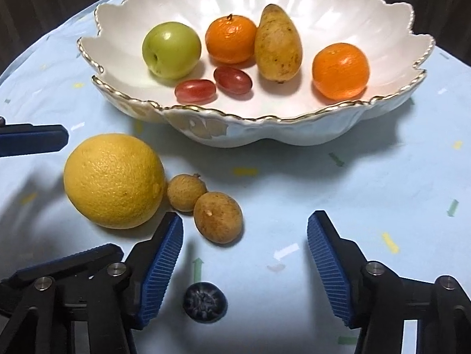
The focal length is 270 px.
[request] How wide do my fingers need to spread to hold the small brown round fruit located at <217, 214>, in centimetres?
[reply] 2.5
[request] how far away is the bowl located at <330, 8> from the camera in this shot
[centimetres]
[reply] 25.5
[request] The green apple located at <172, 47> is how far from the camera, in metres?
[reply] 0.183
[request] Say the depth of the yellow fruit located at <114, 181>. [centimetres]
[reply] 11.4
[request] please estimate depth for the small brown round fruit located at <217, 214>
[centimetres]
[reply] 12.9
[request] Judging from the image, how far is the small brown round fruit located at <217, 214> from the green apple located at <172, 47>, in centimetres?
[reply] 12.6
